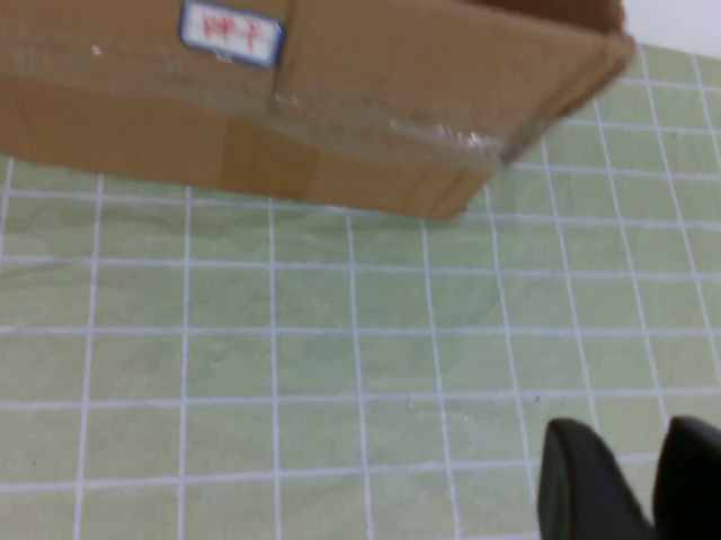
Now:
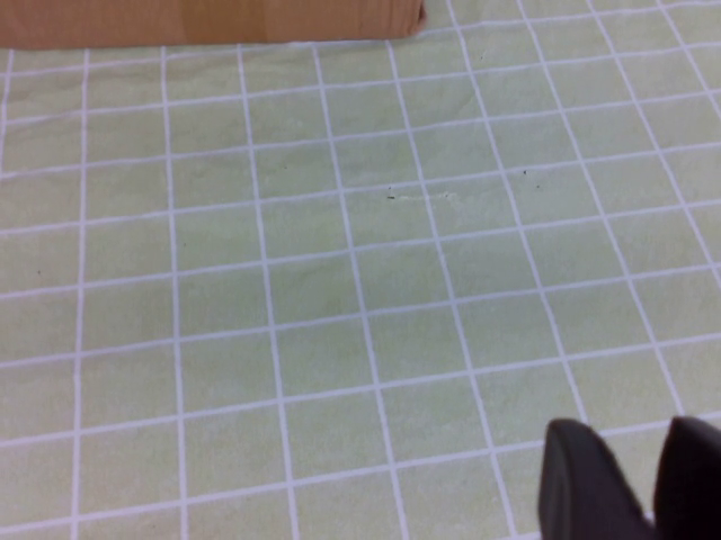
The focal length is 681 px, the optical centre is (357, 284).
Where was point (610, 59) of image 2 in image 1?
[628, 278]
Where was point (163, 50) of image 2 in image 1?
[189, 191]
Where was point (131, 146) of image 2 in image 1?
[146, 311]
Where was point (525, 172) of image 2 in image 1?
[538, 398]
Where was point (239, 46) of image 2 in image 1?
[271, 201]
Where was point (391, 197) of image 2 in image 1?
[409, 410]
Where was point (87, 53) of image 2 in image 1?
[101, 179]
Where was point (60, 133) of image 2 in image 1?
[67, 283]
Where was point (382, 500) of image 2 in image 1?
out of view
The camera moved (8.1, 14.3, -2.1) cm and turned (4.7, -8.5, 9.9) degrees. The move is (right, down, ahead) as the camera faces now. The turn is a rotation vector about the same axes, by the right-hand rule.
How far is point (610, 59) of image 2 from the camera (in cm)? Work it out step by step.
Match in image 1: (628, 278)
Lens distortion: small
Without the rotation = (628, 278) rotated by (-4.7, 8.5, -9.9) degrees = (752, 276)
Parallax in y = 276 − 59 = 217 px
Pixels from centre = 276 − 284 = -8 px
Depth = (focal length × move down − pixels from centre × move ahead) / parallax = (681 × 14.3 − (-8) × (-2.1)) / 217 = (9738.3 − 16.8) / 217 = 9721.5 / 217 = 44.8 cm
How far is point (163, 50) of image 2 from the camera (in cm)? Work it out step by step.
Match in image 1: (189, 191)
Lens distortion: small
Without the rotation = (189, 191) rotated by (-4.7, 8.5, -9.9) degrees = (285, 270)
Parallax in y = 270 − 50 = 220 px
Pixels from centre = 270 − 284 = -14 px
Depth = (focal length × move down − pixels from centre × move ahead) / parallax = (681 × 14.3 − (-14) × (-2.1)) / 220 = (9738.3 − 29.4) / 220 = 9708.9 / 220 = 44.1 cm
